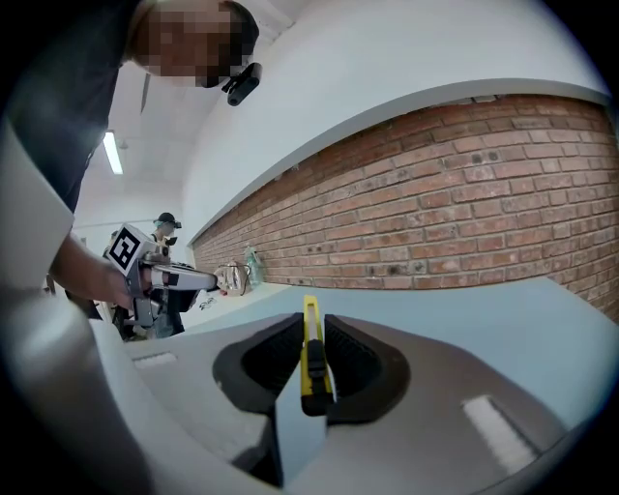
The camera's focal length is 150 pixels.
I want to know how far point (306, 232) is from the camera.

751 mm.

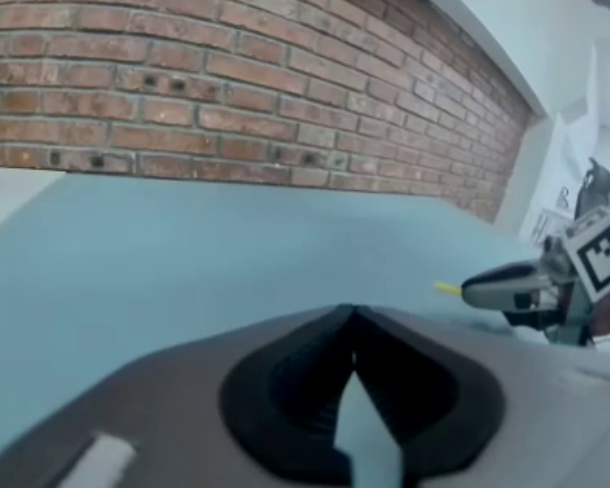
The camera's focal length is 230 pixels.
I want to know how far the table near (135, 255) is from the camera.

277 mm.

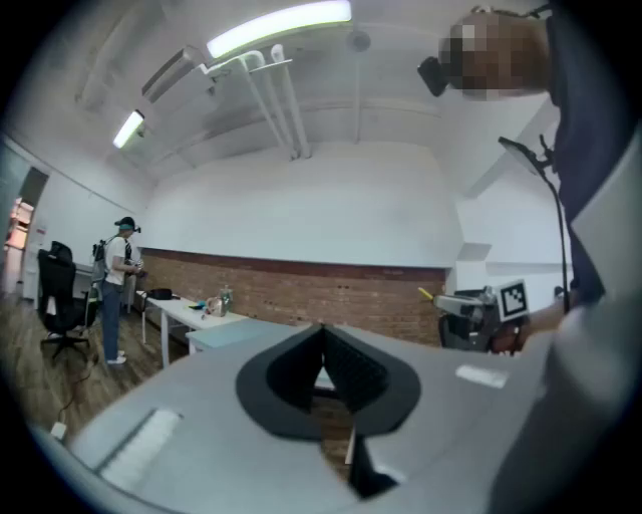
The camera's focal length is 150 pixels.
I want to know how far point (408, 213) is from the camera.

1415 mm.

